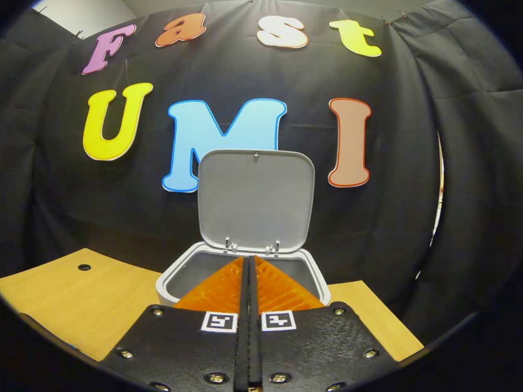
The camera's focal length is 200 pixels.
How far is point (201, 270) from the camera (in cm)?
30.0
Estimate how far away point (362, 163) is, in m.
0.51
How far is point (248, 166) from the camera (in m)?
0.29
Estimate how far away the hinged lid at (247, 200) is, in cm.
31.8
